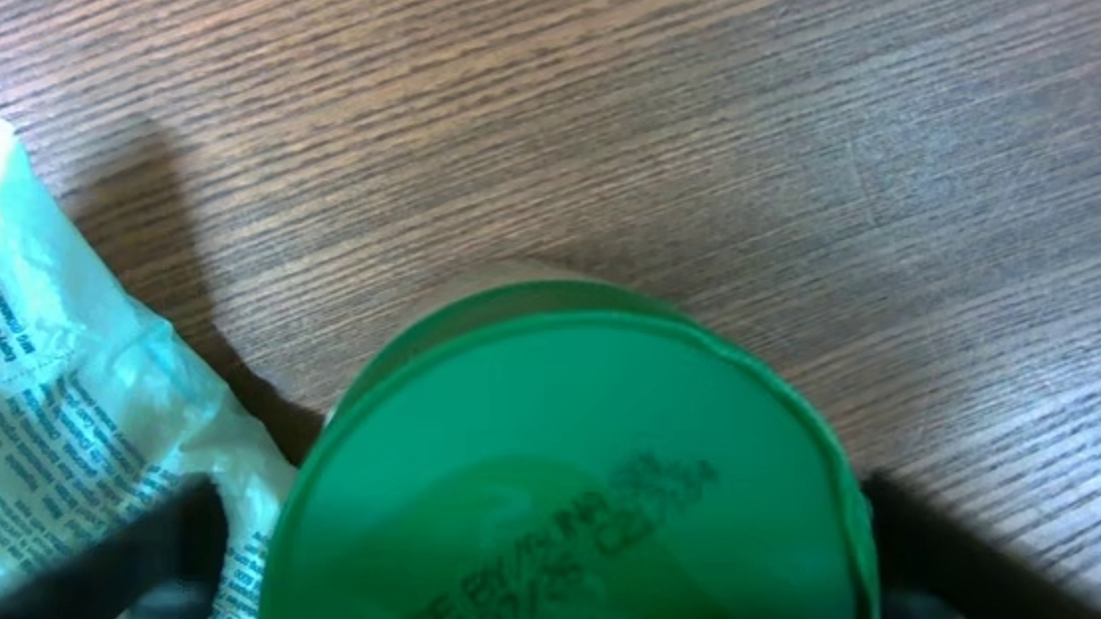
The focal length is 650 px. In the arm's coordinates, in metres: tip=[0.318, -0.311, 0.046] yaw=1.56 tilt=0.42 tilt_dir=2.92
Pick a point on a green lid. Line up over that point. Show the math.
Green lid: at (576, 477)
Spot straight below the gripper: (539, 507)
Offset right in the image ≈ 0.002 m
Offset up in the image ≈ 0.014 m
Image right, in the arm's axes = (cos(yaw), sin(yaw)) = (cos(1.56), sin(1.56)) = (0.011, 1.000)
Image up, in the arm's axes = (-sin(yaw), cos(yaw)) = (-1.000, 0.011)
Move = offset right * image right + offset up * image up = 0.002 * (0.011, 1.000) + 0.014 * (-1.000, 0.011) = (-0.014, 0.002) m
New position = tip + move = (0.318, -0.311) + (-0.014, 0.002) = (0.304, -0.309) m
Distance to move = sqrt((-0.014)^2 + 0.002^2) = 0.014 m
Lined up already (within 0.02 m)? 0.014 < 0.02, so yes
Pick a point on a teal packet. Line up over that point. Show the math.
Teal packet: at (70, 405)
Spot straight below the gripper: (539, 507)
Offset right in the image ≈ -0.082 m
Offset up in the image ≈ 0.008 m
Image right, in the arm's axes = (cos(yaw), sin(yaw)) = (cos(1.56), sin(1.56)) = (0.011, 1.000)
Image up, in the arm's axes = (-sin(yaw), cos(yaw)) = (-1.000, 0.011)
Move = offset right * image right + offset up * image up = -0.082 * (0.011, 1.000) + 0.008 * (-1.000, 0.011) = (-0.009, -0.082) m
New position = tip + move = (0.318, -0.311) + (-0.009, -0.082) = (0.309, -0.393) m
Distance to move = sqrt((-0.009)^2 + (-0.082)^2) = 0.082 m
Lined up already (within 0.02 m)? 0.082 >= 0.02, so no
